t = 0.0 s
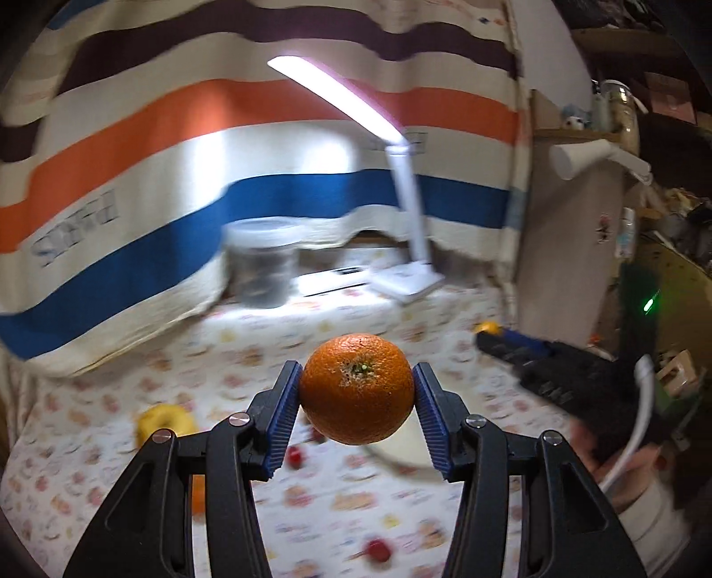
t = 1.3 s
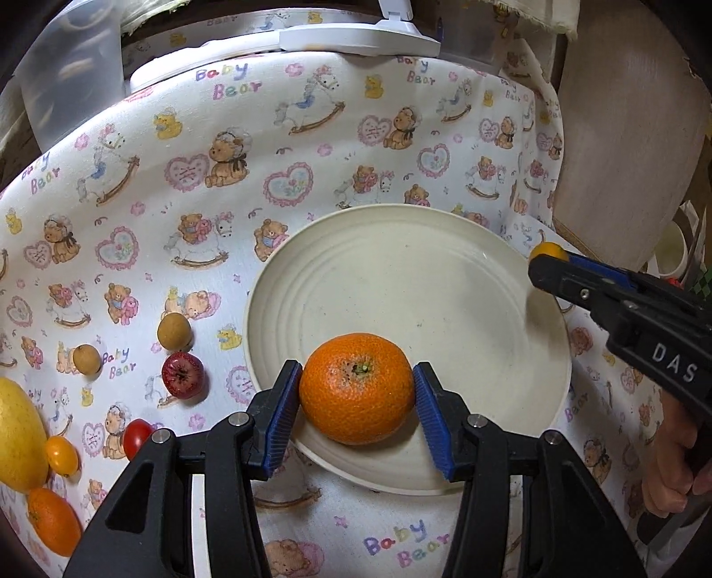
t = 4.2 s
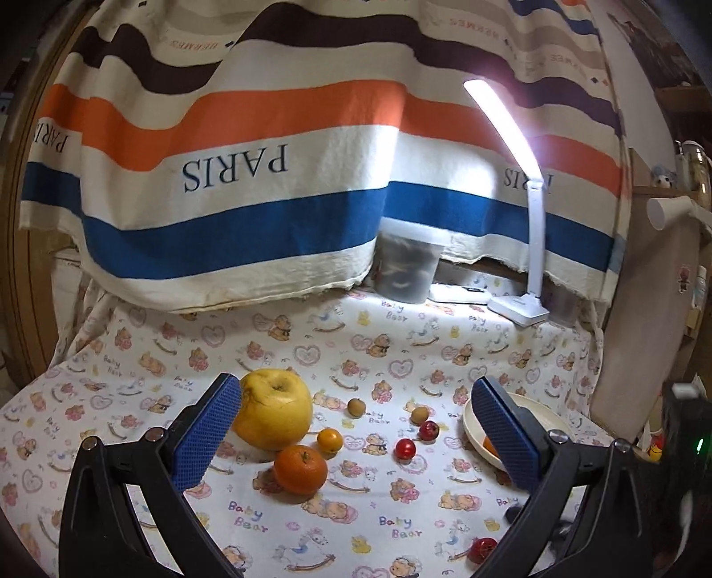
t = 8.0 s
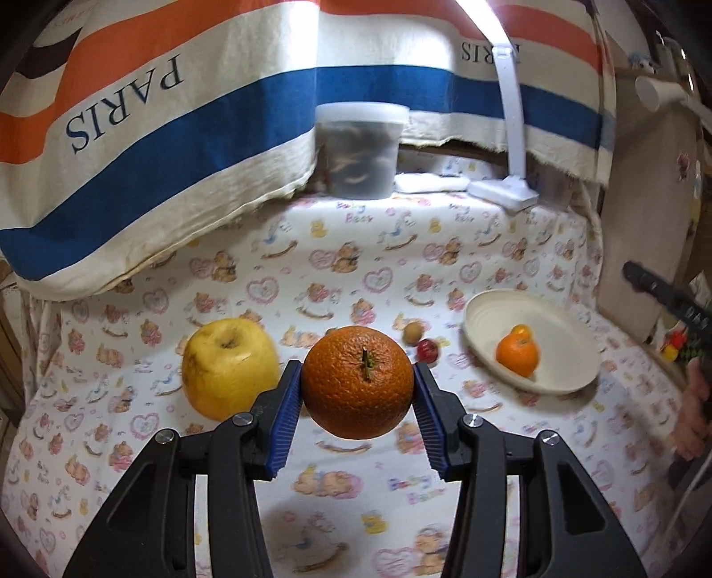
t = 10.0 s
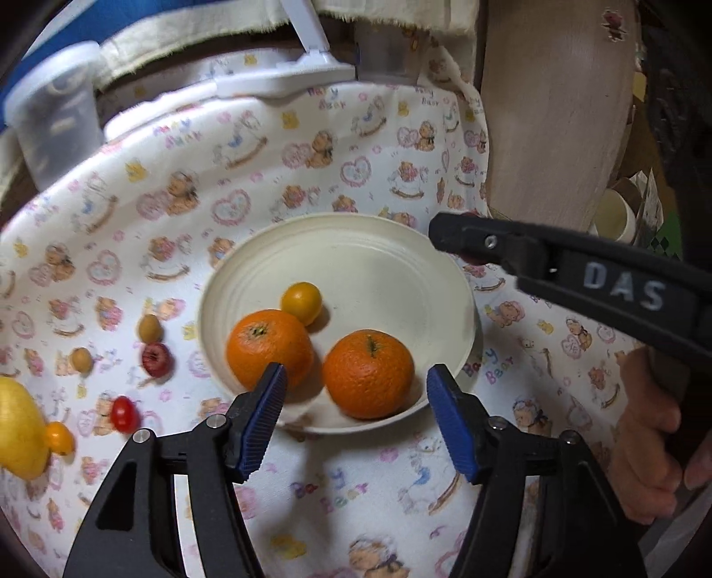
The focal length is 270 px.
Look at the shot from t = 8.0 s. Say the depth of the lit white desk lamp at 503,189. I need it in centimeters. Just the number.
31.8
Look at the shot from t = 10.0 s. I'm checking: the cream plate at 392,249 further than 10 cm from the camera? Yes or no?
yes
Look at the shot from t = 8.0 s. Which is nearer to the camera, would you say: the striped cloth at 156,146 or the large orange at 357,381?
large orange
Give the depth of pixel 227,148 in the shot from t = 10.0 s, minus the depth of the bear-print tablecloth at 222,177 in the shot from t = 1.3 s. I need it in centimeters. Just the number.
3.1
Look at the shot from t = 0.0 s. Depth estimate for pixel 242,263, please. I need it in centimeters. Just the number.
32.7
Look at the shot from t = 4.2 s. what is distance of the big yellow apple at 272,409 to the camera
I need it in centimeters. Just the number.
22.9
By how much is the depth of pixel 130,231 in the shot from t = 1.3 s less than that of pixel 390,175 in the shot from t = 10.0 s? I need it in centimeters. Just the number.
14.8
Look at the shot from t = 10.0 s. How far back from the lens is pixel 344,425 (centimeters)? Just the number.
12.8
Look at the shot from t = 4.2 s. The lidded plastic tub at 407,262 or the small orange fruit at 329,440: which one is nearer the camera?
small orange fruit
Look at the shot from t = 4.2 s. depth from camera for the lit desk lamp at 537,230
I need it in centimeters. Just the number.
35.9
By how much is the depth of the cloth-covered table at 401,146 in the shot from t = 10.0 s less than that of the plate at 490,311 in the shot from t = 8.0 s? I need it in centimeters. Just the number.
7.4
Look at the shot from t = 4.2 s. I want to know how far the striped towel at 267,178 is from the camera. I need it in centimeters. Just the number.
27.1
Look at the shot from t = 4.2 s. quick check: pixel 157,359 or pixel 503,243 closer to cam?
pixel 157,359
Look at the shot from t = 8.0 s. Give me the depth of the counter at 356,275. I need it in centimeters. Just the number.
31.2
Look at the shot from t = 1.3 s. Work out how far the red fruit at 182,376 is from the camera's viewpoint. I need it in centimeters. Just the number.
12.2
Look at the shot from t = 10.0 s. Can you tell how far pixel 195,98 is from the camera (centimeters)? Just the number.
16.9
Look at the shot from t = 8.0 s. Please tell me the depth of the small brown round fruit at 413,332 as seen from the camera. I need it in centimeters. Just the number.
29.9
